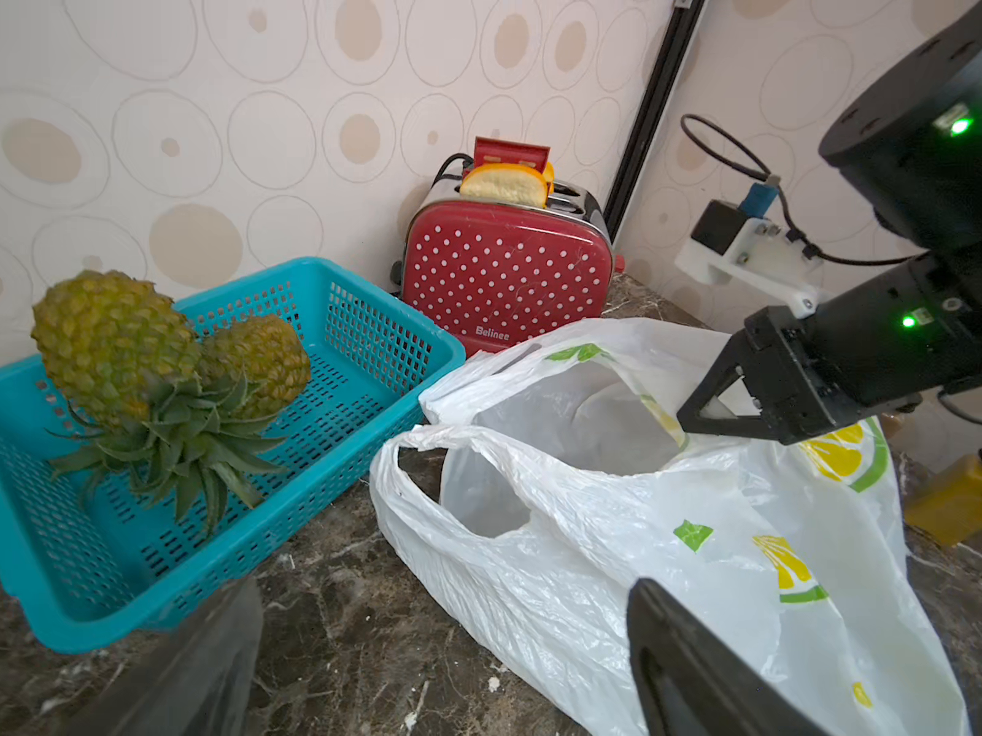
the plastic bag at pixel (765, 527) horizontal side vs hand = right
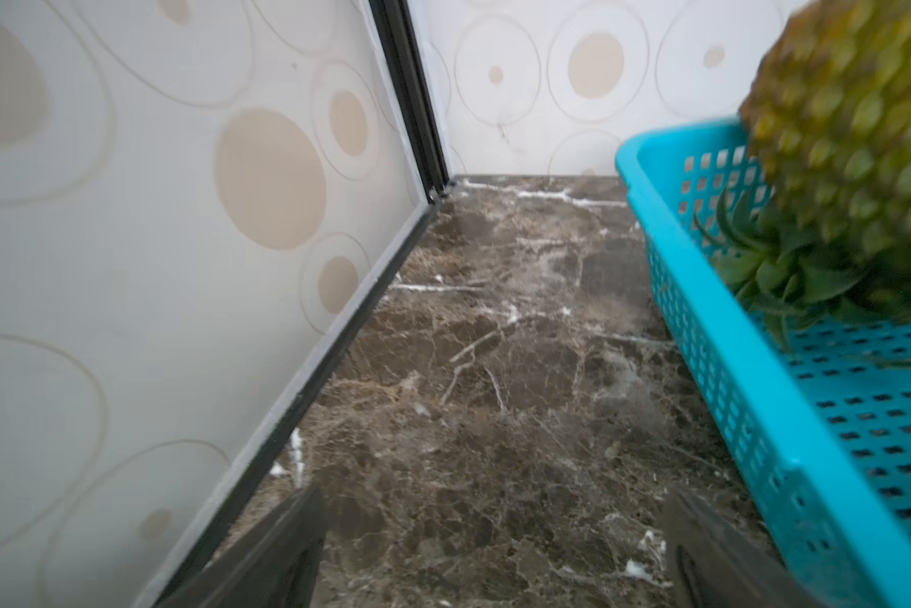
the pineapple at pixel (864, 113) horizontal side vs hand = right
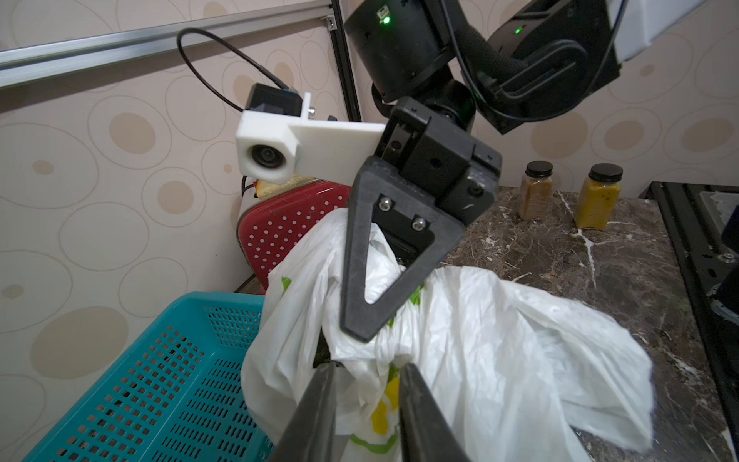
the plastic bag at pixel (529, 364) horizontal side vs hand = right
